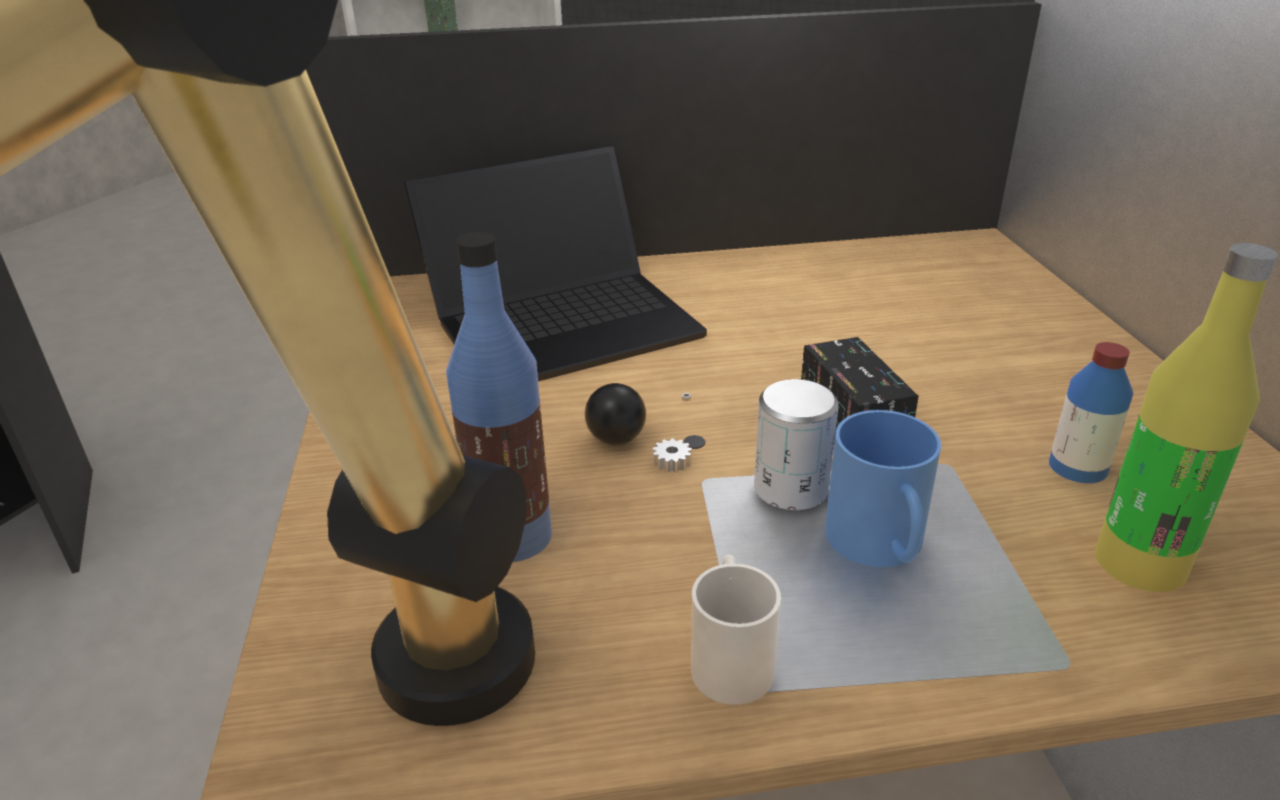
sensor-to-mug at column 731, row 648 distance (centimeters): 67.2
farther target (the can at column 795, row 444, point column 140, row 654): point column 140, row 654
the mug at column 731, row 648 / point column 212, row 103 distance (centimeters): 48.5
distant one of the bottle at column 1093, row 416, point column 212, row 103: bottle at column 1093, row 416
